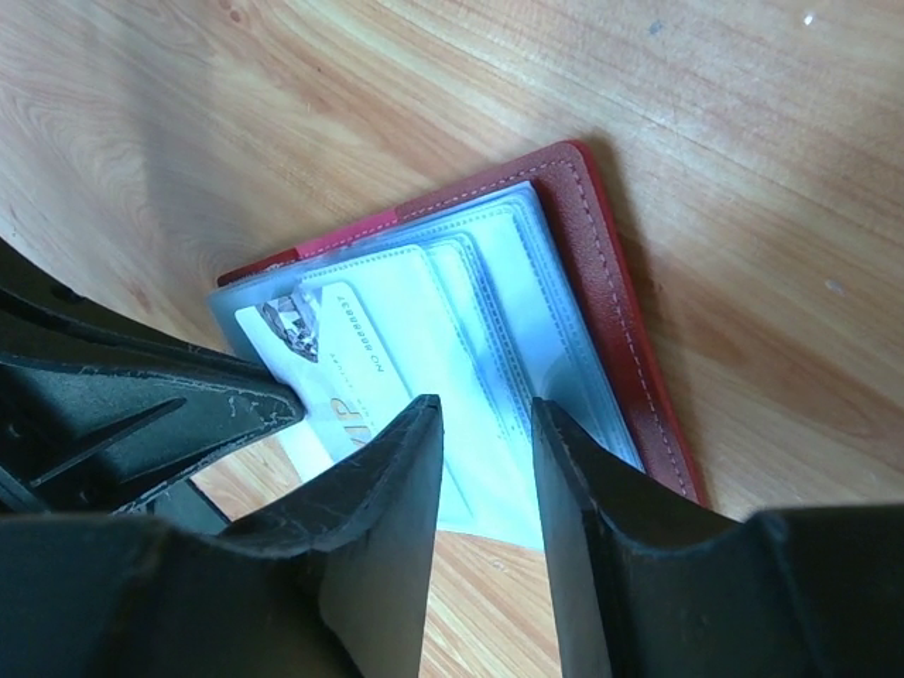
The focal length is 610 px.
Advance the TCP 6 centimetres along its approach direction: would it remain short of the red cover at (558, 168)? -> no
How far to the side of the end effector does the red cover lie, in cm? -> right 2 centimetres
